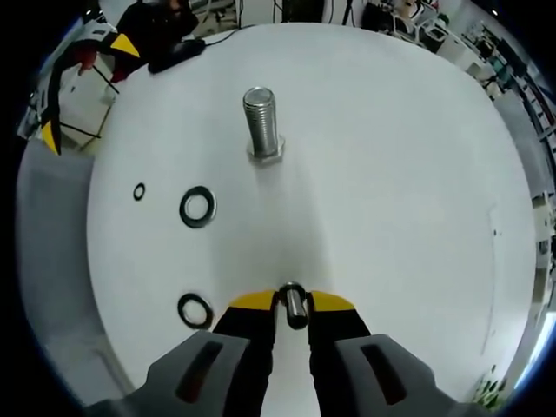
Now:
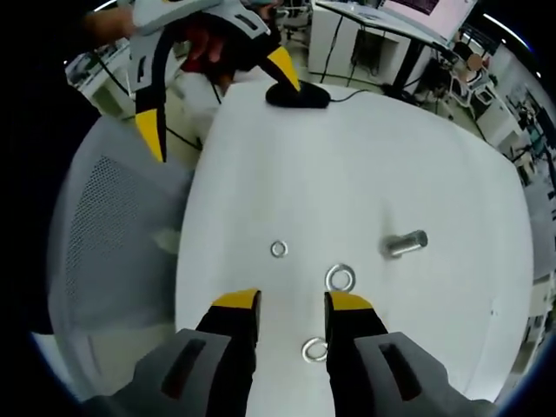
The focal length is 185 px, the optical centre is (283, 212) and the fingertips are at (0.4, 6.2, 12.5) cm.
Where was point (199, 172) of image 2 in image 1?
[98, 157]
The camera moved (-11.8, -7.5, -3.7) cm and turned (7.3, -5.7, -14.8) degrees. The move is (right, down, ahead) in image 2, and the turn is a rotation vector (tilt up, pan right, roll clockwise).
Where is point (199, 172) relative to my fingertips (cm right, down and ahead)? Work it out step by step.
Match in image 1: (98, 157)
Lens distortion: too large to triangulate
Depth ≈ 23.7 cm
Right of the camera ≈ -11.9 cm
Down from the camera ≈ -5.7 cm
From the fingertips = (right, down, depth) − fingertips = (-11.9, -5.7, 23.7) − (0.4, 6.2, 12.5) = (-12.3, -11.9, 11.2) cm
If I closed now, would that point be between the fingertips? no
